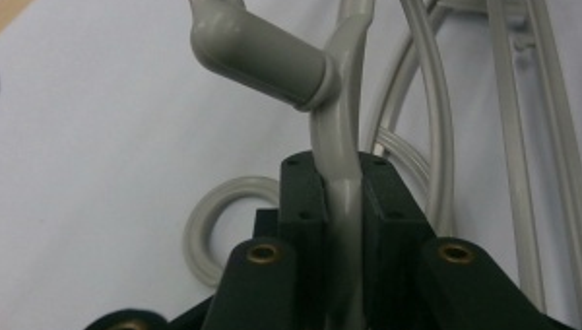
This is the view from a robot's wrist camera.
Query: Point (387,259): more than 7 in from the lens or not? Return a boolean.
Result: False
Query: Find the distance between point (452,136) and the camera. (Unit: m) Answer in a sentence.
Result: The z-distance from the camera to point (452,136) is 0.217 m.
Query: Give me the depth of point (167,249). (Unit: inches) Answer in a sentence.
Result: The camera is separated from point (167,249) by 9.1 in.
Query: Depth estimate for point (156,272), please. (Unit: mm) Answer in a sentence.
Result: In camera coordinates, point (156,272) has a depth of 227 mm.
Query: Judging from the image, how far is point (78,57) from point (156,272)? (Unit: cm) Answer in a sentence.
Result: Measured in 3D, the distance from point (78,57) to point (156,272) is 20.1 cm.
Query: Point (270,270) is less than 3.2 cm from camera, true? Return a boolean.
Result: False
